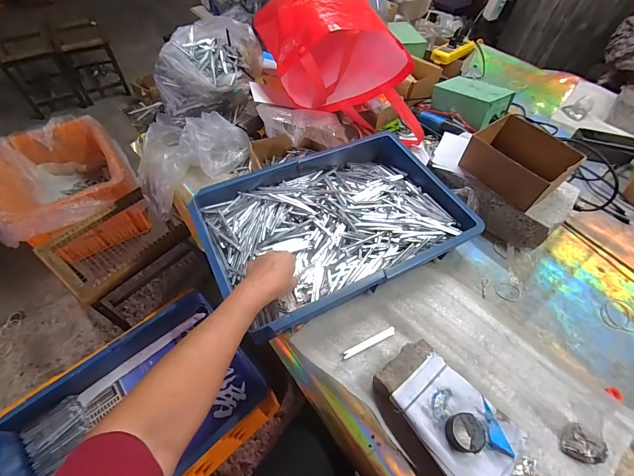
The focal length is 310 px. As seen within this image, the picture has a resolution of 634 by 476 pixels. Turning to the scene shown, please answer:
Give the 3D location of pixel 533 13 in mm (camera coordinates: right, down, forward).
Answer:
(942, -976, 1344)

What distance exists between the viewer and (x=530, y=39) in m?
1.40

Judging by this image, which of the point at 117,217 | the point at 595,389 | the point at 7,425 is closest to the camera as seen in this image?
the point at 595,389

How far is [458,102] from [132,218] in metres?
1.09

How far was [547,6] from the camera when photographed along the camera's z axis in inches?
50.93

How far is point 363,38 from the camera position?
2.347 feet

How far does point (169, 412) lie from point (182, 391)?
0.02 meters

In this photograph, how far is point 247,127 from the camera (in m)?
0.71

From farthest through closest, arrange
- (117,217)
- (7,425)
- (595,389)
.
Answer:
1. (117,217)
2. (7,425)
3. (595,389)

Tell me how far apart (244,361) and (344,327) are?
12.41 inches

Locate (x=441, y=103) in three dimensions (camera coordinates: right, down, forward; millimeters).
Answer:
(301, -326, 747)

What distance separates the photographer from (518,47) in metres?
1.45

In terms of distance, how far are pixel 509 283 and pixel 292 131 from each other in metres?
0.49

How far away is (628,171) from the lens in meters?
0.70

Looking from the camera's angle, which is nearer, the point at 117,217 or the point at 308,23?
the point at 308,23

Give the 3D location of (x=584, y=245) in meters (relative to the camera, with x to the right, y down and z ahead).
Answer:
(0.502, 0.014, 0.579)

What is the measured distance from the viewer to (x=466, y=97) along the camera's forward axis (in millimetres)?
700

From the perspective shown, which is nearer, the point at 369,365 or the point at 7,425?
the point at 369,365

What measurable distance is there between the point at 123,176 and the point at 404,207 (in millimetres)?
926

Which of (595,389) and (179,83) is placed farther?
(179,83)

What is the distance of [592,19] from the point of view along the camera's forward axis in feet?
4.06

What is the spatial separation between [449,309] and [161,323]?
23.06 inches

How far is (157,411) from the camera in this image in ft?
0.89
